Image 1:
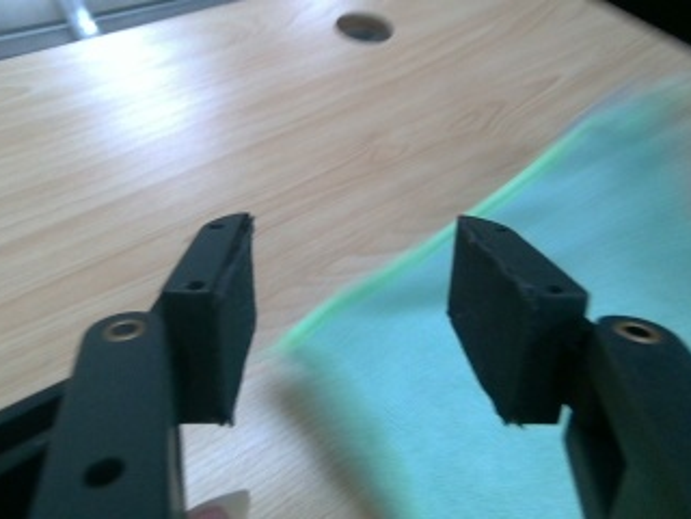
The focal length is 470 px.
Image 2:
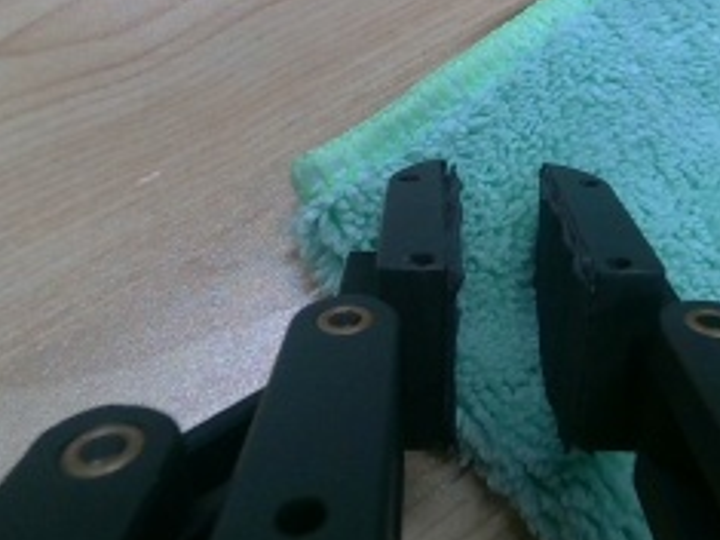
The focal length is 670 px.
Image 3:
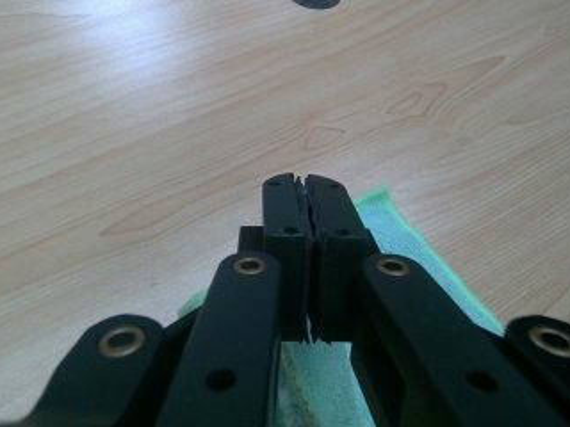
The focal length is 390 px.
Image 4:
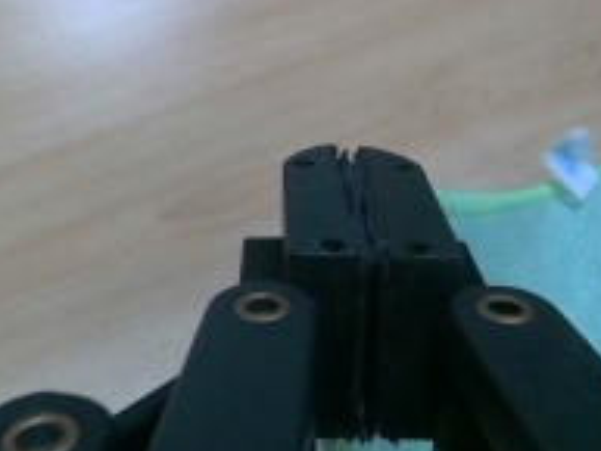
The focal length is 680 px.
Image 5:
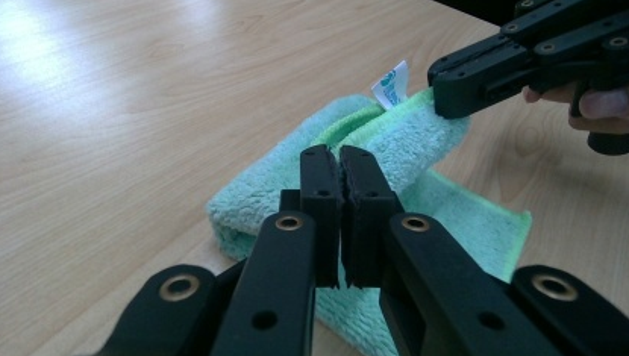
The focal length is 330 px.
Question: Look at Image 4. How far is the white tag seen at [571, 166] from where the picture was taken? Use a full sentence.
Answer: The camera depth at the white tag seen at [571, 166] is 0.282 metres.

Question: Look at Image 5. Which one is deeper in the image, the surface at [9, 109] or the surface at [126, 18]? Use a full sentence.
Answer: Depth comparison of the surface at [126, 18] and the surface at [9, 109]: the farther is the surface at [126, 18].

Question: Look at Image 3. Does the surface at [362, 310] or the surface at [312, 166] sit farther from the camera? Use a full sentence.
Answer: Given the surface at [362, 310] and the surface at [312, 166], the farther one from the lens is the surface at [312, 166].

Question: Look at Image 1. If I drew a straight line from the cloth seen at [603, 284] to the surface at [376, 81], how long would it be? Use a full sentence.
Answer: The distance of the cloth seen at [603, 284] from the surface at [376, 81] is about 0.208 metres.

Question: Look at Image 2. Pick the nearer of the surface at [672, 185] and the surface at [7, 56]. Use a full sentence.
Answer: Between the surface at [7, 56] and the surface at [672, 185], the nearer to the camera turns out to be the surface at [672, 185].

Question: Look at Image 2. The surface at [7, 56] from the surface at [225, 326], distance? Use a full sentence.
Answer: The surface at [7, 56] and the surface at [225, 326] sit about 0.064 metres from each other.

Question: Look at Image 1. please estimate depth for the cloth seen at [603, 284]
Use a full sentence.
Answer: Measured from the camera, the cloth seen at [603, 284] is 0.265 metres away.

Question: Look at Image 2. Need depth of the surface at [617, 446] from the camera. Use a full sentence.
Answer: Along the camera's viewing axis, the surface at [617, 446] is 0.080 metres out.

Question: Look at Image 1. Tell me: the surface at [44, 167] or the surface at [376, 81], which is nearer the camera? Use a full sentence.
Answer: Between the surface at [44, 167] and the surface at [376, 81], the one that comes first in depth is the surface at [44, 167].

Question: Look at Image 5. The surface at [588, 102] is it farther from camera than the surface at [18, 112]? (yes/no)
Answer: No.

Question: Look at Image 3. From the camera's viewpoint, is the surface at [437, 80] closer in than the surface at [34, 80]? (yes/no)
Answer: No.

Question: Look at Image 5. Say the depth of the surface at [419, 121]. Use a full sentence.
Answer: Judging by eye, the surface at [419, 121] is 0.149 metres from the camera.

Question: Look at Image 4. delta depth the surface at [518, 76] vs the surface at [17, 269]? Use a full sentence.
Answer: Measured from the camera, the surface at [518, 76] sits behind the surface at [17, 269] by 0.081 metres.

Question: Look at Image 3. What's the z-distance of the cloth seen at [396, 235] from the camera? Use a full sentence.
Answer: The camera is separated from the cloth seen at [396, 235] by 0.217 metres.

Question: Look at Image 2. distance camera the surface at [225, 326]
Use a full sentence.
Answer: The depth of the surface at [225, 326] is 0.109 metres.

